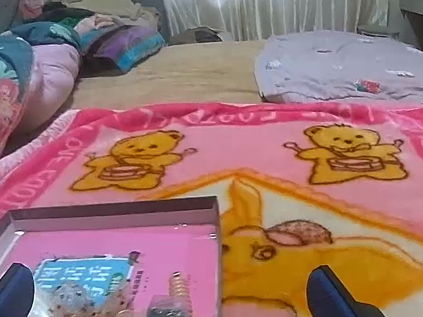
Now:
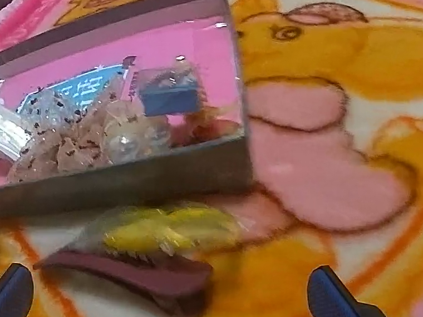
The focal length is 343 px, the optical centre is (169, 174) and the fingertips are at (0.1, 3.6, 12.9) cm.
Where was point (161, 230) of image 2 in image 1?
out of view
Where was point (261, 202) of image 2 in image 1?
out of view
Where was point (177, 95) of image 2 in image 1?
out of view
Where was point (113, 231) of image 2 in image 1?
out of view
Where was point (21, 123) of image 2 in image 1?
[46, 300]
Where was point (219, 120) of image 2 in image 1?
out of view
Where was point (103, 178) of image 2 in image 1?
out of view
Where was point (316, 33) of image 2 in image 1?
[287, 255]
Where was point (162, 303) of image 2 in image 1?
out of view
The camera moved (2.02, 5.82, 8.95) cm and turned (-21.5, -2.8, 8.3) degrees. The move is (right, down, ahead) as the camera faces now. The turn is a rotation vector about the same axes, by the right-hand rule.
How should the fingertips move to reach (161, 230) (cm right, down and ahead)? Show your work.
In image 1: out of view, so can't triangulate
Estimated depth: about 15.5 cm
Right of the camera = (x - centre x) * depth / focal length = (161 - 169) * 15.5 / 343 = -0.4 cm
Down from the camera = (y - centre y) * depth / focal length = (230 - 174) * 15.5 / 343 = 2.5 cm
Offset = (right, down, depth) - fingertips = (-0.4, 2.5, 15.5) - (0.1, 3.6, 12.9) = (-0.5, -1.1, 2.6) cm
Would closing now pinch that exact spot? no
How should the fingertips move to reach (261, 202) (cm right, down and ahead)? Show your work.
In image 1: out of view, so can't triangulate
Estimated depth: about 18.3 cm
Right of the camera: about 5.1 cm
Down from the camera: about 1.5 cm
Offset = (right, down, depth) - fingertips = (5.1, 1.5, 18.3) - (0.1, 3.6, 12.9) = (5.0, -2.1, 5.4) cm
Would closing now pinch that exact spot? no
